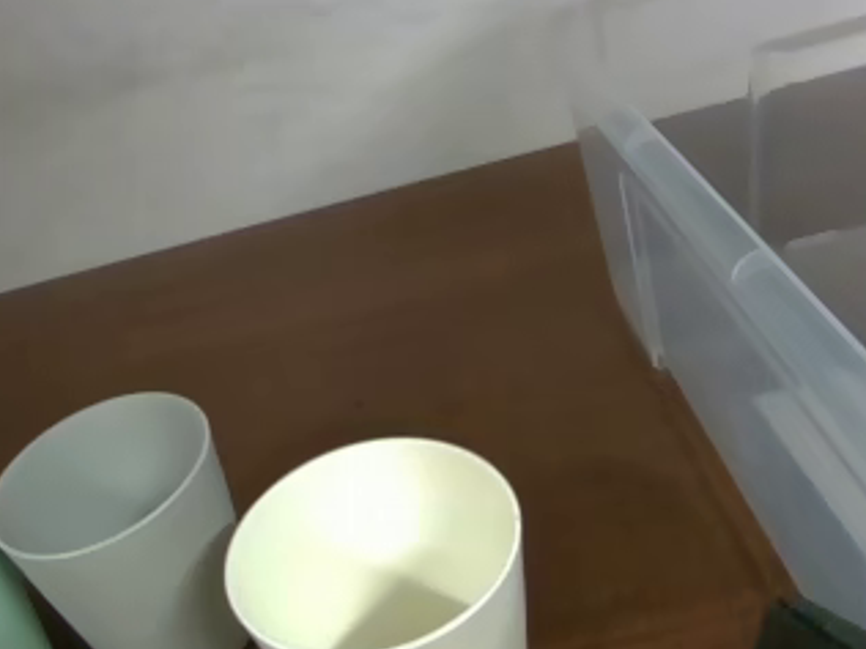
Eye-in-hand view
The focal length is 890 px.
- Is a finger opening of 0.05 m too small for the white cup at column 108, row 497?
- yes
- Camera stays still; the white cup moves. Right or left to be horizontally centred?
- right
